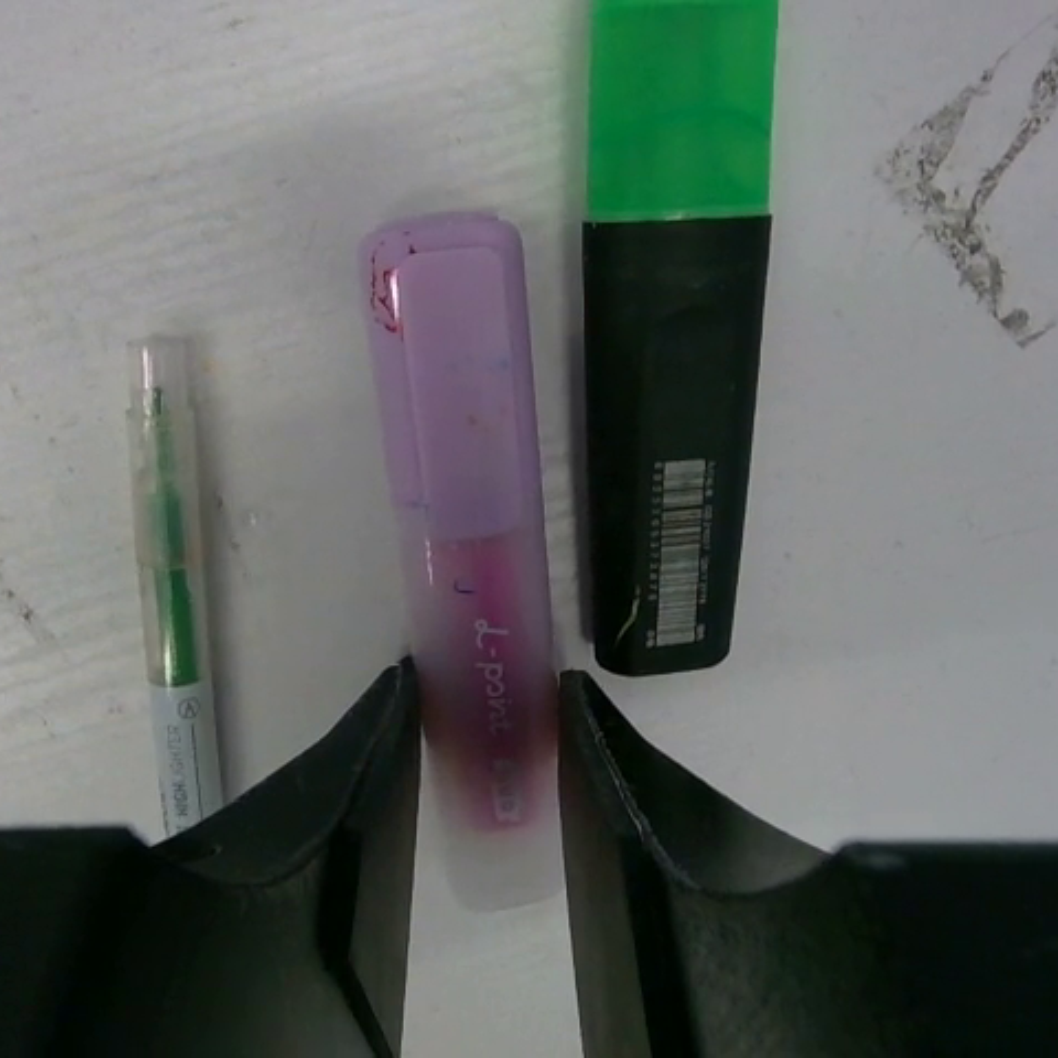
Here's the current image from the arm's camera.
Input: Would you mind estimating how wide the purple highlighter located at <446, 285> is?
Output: around 2 centimeters
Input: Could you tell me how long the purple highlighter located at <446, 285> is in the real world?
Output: around 10 centimeters
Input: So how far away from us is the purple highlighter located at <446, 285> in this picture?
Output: around 12 centimeters
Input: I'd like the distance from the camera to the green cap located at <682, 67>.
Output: around 11 centimeters
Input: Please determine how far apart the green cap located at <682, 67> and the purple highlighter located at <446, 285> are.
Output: around 4 centimeters
